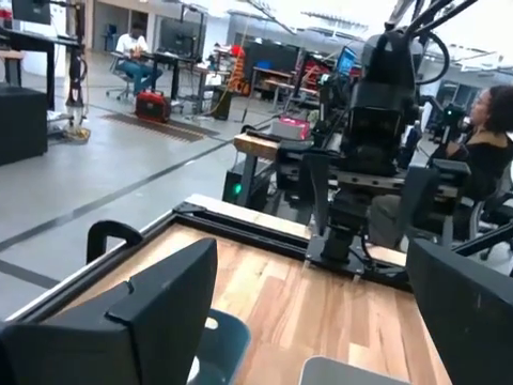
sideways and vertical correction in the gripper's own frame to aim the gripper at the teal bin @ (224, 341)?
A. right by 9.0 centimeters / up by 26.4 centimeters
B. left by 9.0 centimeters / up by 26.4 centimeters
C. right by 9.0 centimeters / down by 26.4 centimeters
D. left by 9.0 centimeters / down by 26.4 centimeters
D. left by 9.0 centimeters / down by 26.4 centimeters

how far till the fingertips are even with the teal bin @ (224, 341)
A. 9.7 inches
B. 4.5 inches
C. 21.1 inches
A. 9.7 inches

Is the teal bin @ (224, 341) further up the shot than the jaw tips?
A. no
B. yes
A. no

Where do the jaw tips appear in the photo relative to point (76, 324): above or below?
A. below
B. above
B. above

